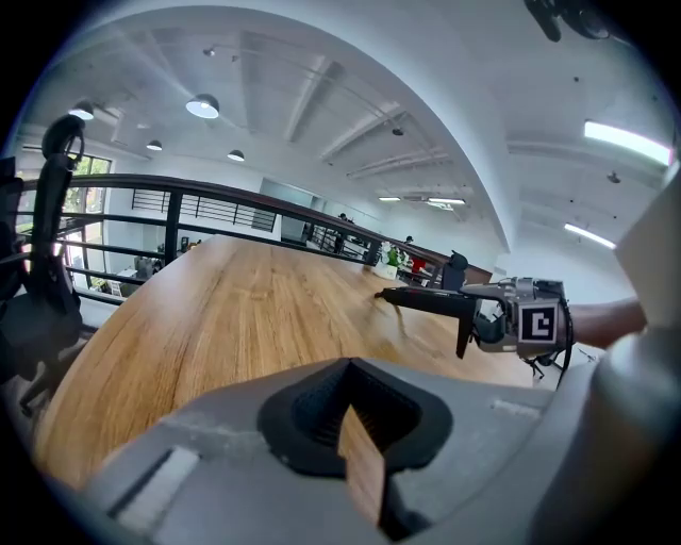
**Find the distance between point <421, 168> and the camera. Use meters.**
approx. 3.57 m

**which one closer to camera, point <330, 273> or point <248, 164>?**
point <330, 273>

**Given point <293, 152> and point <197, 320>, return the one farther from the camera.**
point <293, 152>

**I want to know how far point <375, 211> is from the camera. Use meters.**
approx. 5.84 m

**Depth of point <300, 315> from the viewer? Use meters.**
approx. 0.29 m

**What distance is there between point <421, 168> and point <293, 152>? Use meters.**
approx. 4.13 m

